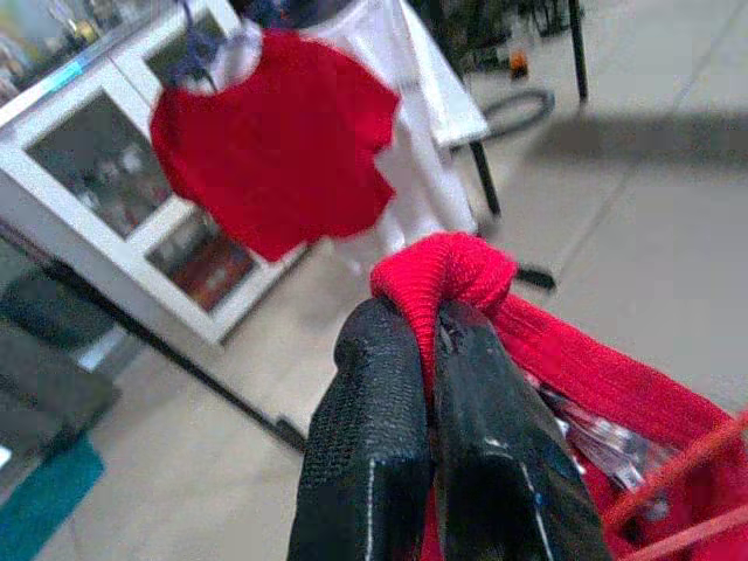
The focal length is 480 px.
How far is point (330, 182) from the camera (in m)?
0.81
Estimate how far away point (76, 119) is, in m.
1.06
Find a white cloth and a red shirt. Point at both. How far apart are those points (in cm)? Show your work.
White cloth: pixel (375, 29), depth ≈ 75.8 cm
Red shirt: pixel (263, 180), depth ≈ 81.2 cm
Difference in the image plane ≈ 30.1 cm
Depth difference = 81.2 − 75.8 = 5.4 cm
Total distance = √(difference in the image plane² + depth difference²) = √(30.1² + 5.4²) = 30.6 cm
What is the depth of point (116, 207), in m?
1.19
